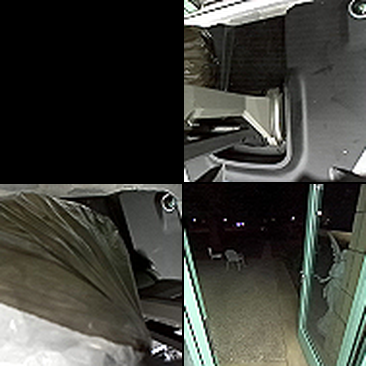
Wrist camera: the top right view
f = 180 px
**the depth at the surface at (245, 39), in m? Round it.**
I'd say 0.49 m.

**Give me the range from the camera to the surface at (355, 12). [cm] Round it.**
Somewhere near 41 cm.

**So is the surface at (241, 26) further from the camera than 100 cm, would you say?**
no

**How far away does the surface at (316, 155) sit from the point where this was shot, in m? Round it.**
About 0.37 m from the camera.

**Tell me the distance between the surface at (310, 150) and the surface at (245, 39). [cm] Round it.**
Somewhere around 33 cm.

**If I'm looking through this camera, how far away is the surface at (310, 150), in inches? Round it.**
Looks like 15 in.

